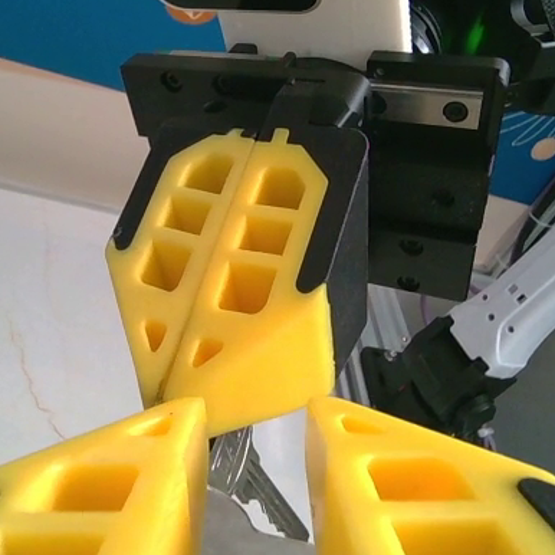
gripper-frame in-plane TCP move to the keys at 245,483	left by 0 centimeters / down by 4 centimeters
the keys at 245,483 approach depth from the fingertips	2 centimeters
